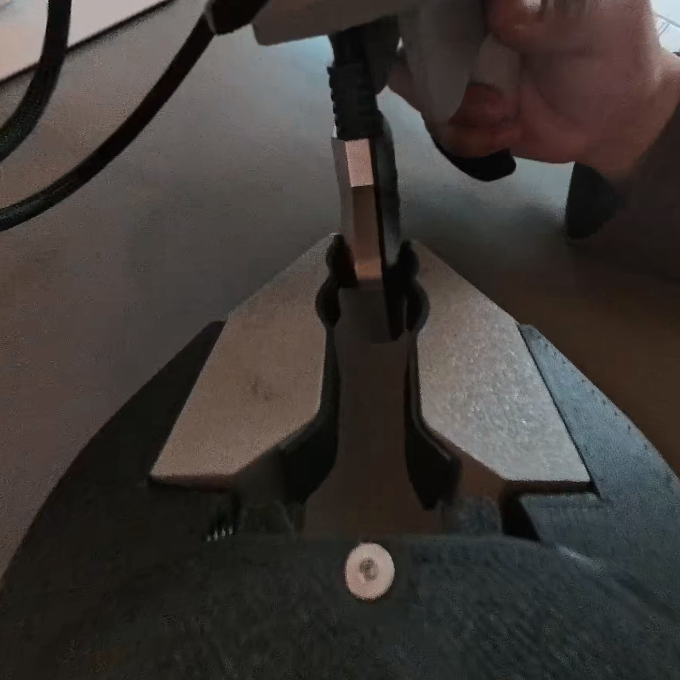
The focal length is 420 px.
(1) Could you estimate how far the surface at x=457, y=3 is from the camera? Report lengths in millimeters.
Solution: 102 mm
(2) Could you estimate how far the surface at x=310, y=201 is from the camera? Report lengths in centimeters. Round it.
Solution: 21 cm
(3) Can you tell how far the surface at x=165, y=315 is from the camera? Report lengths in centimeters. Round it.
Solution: 18 cm
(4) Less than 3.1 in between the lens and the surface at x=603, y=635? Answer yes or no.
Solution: yes
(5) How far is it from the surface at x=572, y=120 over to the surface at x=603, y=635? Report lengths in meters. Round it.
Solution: 0.19 m
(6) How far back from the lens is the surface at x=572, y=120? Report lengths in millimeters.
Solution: 165 mm
